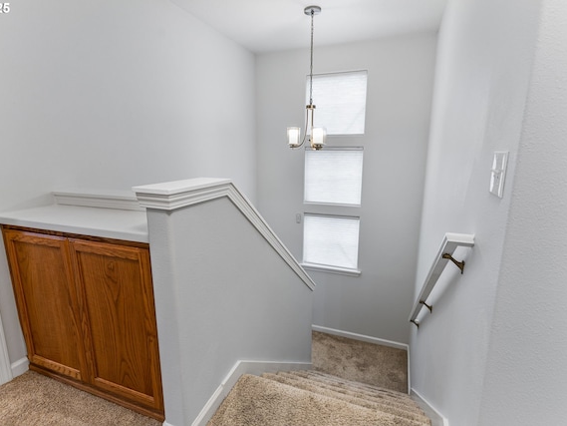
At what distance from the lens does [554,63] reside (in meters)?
0.73

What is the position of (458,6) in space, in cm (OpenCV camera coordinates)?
(116, -137, 208)

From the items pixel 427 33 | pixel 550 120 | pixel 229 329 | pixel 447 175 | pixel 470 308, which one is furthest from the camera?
pixel 427 33

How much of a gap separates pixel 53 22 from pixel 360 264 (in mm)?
3842

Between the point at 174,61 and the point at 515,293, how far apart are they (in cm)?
305

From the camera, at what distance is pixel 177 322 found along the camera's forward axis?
4.11 ft

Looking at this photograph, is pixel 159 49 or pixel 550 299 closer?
pixel 550 299

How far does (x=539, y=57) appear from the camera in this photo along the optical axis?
746mm

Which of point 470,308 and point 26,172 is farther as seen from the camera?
point 26,172

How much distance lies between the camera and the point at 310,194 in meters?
4.36

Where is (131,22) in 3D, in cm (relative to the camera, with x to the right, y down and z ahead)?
(-117, -146, 241)

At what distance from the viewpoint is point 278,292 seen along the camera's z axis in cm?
233

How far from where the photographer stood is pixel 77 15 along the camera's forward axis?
2.03 meters

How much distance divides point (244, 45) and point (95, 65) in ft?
7.10

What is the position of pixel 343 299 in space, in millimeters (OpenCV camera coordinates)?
(838, 1214, 4388)

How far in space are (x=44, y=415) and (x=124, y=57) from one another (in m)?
2.32

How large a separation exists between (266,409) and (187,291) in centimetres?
71

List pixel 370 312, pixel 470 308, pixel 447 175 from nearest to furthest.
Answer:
1. pixel 470 308
2. pixel 447 175
3. pixel 370 312

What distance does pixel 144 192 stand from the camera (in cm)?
113

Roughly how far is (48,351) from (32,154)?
3.64 feet

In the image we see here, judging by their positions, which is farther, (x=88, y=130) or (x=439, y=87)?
(x=439, y=87)

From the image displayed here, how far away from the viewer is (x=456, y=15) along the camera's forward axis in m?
2.14

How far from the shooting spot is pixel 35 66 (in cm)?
180
